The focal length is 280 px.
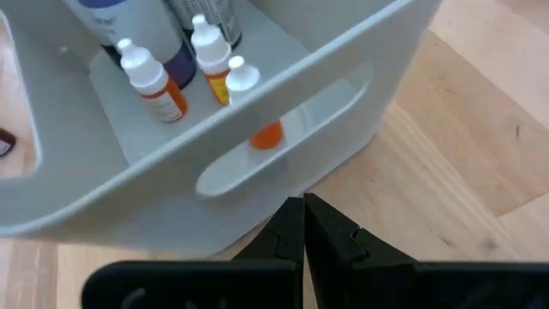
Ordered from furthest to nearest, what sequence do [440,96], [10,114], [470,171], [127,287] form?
[10,114]
[440,96]
[470,171]
[127,287]

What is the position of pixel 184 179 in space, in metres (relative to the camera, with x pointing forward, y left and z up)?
(0.069, 0.023, -0.006)

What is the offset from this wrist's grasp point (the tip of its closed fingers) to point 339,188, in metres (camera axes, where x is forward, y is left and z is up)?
(0.021, -0.019, 0.003)

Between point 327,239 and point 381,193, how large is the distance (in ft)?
0.207

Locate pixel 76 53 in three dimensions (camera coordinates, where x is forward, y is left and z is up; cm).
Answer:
(18.7, 13.5, 6.9)

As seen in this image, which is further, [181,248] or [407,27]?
[181,248]

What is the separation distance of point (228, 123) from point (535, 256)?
0.413ft

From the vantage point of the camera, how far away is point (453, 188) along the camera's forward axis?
0.122 meters

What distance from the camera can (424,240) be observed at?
0.113 meters

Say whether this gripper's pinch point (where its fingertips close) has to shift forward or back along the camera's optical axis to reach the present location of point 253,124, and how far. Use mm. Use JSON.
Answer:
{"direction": "back", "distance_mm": 41}

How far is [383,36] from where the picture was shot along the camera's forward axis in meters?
0.073

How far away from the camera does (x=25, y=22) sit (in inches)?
6.18

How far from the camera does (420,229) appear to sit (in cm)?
11.6

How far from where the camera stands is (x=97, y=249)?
132 mm

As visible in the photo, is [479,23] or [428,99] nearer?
[428,99]

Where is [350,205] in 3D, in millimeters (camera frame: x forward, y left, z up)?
(125, -33, -22)

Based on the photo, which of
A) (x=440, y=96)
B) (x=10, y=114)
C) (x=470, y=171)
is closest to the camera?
(x=470, y=171)

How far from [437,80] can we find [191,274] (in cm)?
16.2

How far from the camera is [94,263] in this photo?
0.423 feet

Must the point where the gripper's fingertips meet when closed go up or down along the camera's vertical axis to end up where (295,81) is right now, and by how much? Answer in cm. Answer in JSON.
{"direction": "up", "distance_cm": 3.6}

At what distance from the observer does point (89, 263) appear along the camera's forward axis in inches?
5.09

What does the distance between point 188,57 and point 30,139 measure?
0.114 m

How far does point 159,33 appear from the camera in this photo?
145 millimetres

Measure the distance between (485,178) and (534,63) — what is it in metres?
0.079

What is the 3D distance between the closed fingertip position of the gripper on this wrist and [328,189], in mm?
26

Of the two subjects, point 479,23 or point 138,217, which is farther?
point 479,23

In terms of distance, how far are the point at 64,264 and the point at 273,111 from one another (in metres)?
0.133
